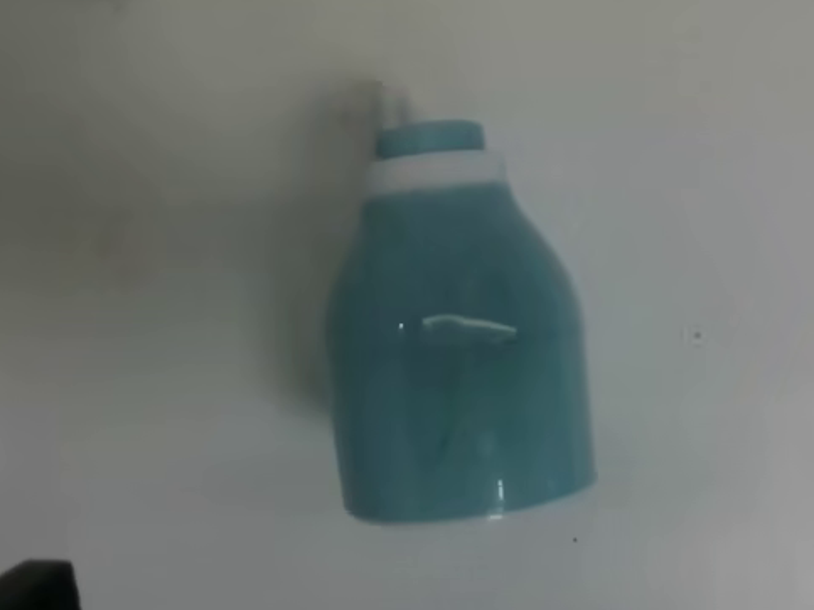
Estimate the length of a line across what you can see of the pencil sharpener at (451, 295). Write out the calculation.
Real size ≈ 8.7 cm
Endpoints: (437, 119), (469, 517)
Size in pixels = √((469 - 437)² + (517 - 119)²) = 399 px
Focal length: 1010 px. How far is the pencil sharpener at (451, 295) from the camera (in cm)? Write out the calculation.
Depth = focal length · real size / size in pixels = 1010 · 8.7 / 399 = 22.0 cm
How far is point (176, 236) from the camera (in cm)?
29.5
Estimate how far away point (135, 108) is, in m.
0.29
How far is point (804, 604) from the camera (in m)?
0.30
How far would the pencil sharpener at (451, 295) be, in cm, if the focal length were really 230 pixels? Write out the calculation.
Depth = focal length · real size / size in pixels = 230 · 8.7 / 399 = 5.0 cm
